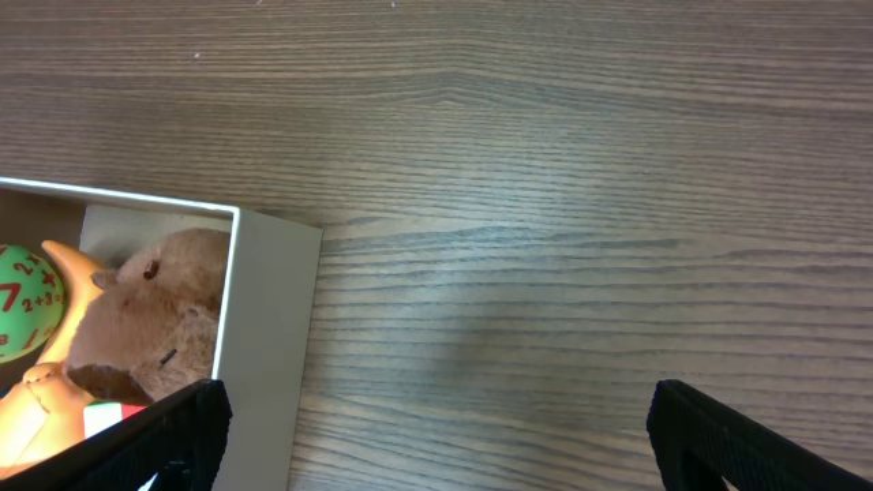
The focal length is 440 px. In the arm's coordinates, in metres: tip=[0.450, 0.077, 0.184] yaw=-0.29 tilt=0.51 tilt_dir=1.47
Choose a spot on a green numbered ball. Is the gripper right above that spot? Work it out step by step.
Green numbered ball: at (32, 287)
Going straight down, the gripper lands at: (464, 318)
Offset right in the image ~ -0.222 m
Offset up in the image ~ 0.020 m
Image right, in the arm's axes = (cos(yaw), sin(yaw)) = (cos(-0.29), sin(-0.29)) = (0.958, -0.286)
Image up, in the arm's axes = (-sin(yaw), cos(yaw)) = (0.286, 0.958)
Move = offset right * image right + offset up * image up = -0.222 * (0.958, -0.286) + 0.020 * (0.286, 0.958) = (-0.207, 0.083) m
Target = tip + move = (0.450, 0.077) + (-0.207, 0.083) = (0.243, 0.160) m
Length of the move = sqrt((-0.207)**2 + 0.083**2) = 0.223 m
Lined up (within 0.02 m)? 0.223 >= 0.02, so no
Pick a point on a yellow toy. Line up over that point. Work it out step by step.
Yellow toy: at (44, 404)
Going straight down, the gripper lands at: (464, 318)
Offset right in the image ~ -0.235 m
Offset up in the image ~ -0.047 m
Image right, in the arm's axes = (cos(yaw), sin(yaw)) = (cos(-0.29), sin(-0.29)) = (0.958, -0.286)
Image up, in the arm's axes = (-sin(yaw), cos(yaw)) = (0.286, 0.958)
Move = offset right * image right + offset up * image up = -0.235 * (0.958, -0.286) + (-0.047) * (0.286, 0.958) = (-0.239, 0.022) m
Target = tip + move = (0.450, 0.077) + (-0.239, 0.022) = (0.211, 0.099) m
Length of the move = sqrt((-0.239)**2 + 0.022**2) = 0.240 m
Lined up already (within 0.02 m)? 0.240 >= 0.02, so no
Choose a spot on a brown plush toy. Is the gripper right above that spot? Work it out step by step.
Brown plush toy: at (143, 341)
Going straight down, the gripper lands at: (464, 318)
Offset right in the image ~ -0.140 m
Offset up in the image ~ -0.003 m
Image right, in the arm's axes = (cos(yaw), sin(yaw)) = (cos(-0.29), sin(-0.29)) = (0.958, -0.286)
Image up, in the arm's axes = (-sin(yaw), cos(yaw)) = (0.286, 0.958)
Move = offset right * image right + offset up * image up = -0.140 * (0.958, -0.286) + (-0.003) * (0.286, 0.958) = (-0.135, 0.037) m
Target = tip + move = (0.450, 0.077) + (-0.135, 0.037) = (0.315, 0.114) m
Length of the move = sqrt((-0.135)**2 + 0.037**2) = 0.140 m
Lined up (within 0.02 m)? 0.140 >= 0.02, so no
